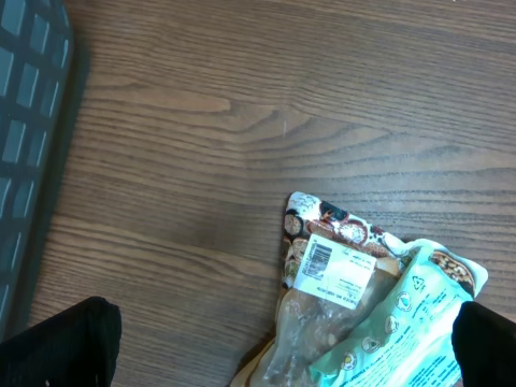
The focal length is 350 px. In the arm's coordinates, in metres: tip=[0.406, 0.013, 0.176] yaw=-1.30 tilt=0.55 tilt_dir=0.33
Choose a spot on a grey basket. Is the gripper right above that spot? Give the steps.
Grey basket: pixel (4, 38)
Where the gripper would land: (289, 262)
Error right in the picture ≈ -0.156 m
Error up in the picture ≈ 0.127 m
Picture right, in the arm's axes = (cos(yaw), sin(yaw)) = (cos(-1.30), sin(-1.30)) = (0.267, -0.964)
Picture up, in the arm's axes = (-sin(yaw), cos(yaw)) = (0.964, 0.267)
Move = error right × picture right + error up × picture up = -0.156 × (0.267, -0.964) + 0.127 × (0.964, 0.267) = (0.081, 0.184) m
Target = tip + move = (0.406, 0.013) + (0.081, 0.184) = (0.487, 0.197) m
Length of the move = √(0.081² + 0.184²) = 0.201 m
Lined up (within 0.02 m)? 0.201 ≥ 0.02, so no
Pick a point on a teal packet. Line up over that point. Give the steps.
Teal packet: pixel (393, 353)
Where the gripper would land: (289, 262)
Error right in the picture ≈ 0.067 m
Error up in the picture ≈ -0.055 m
Picture right, in the arm's axes = (cos(yaw), sin(yaw)) = (cos(-1.30), sin(-1.30)) = (0.267, -0.964)
Picture up, in the arm's axes = (-sin(yaw), cos(yaw)) = (0.964, 0.267)
Move = error right × picture right + error up × picture up = 0.067 × (0.267, -0.964) + (-0.055) × (0.964, 0.267) = (-0.035, -0.079) m
Target = tip + move = (0.406, 0.013) + (-0.035, -0.079) = (0.371, -0.066) m
Length of the move = √((-0.035)² + (-0.079)²) = 0.086 m
Lined up before the move (within 0.02 m)? 0.086 ≥ 0.02, so no
